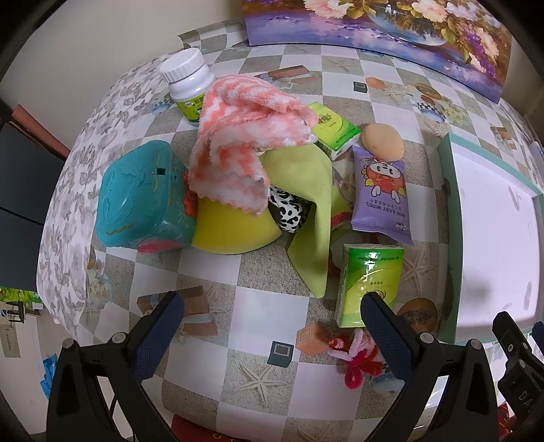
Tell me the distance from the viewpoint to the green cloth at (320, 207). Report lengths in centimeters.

Roughly 13.3 cm

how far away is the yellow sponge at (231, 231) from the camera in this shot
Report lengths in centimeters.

Roughly 16.6 cm

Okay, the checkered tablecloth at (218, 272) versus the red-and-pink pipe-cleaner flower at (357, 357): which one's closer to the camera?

The red-and-pink pipe-cleaner flower

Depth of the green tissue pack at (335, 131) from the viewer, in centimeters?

Roughly 18.1 cm

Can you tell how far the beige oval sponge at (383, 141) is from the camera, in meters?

Roughly 0.183 m

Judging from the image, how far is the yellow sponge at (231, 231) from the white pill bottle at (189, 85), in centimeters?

Roughly 16.8 cm

